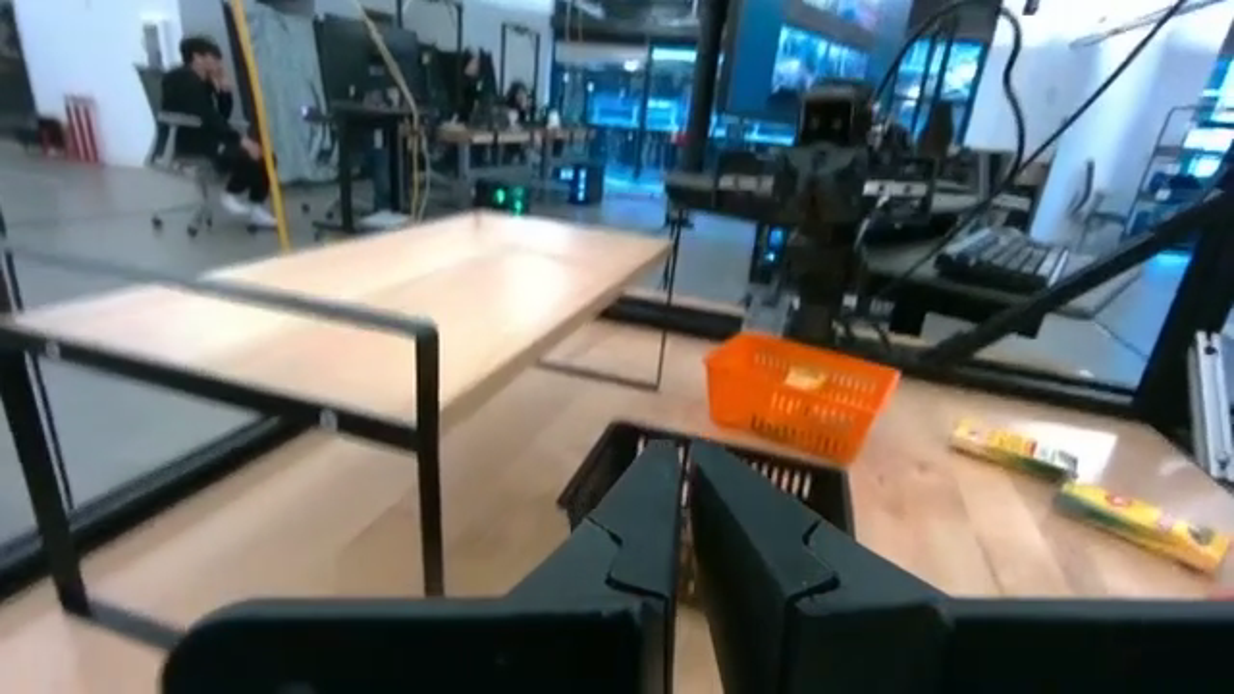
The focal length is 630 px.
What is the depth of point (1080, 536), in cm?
45.2
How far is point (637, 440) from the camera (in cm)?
42.9
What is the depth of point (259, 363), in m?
0.244
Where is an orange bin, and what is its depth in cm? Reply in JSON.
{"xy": [799, 394], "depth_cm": 52.2}
